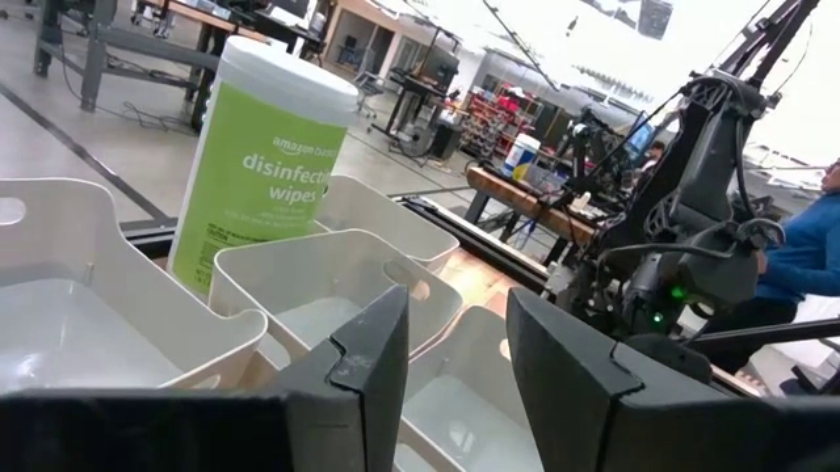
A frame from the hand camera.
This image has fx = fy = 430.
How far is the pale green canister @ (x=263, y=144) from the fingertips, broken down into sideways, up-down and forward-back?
12.6cm to the left, then 1.5cm up, then 21.3cm forward
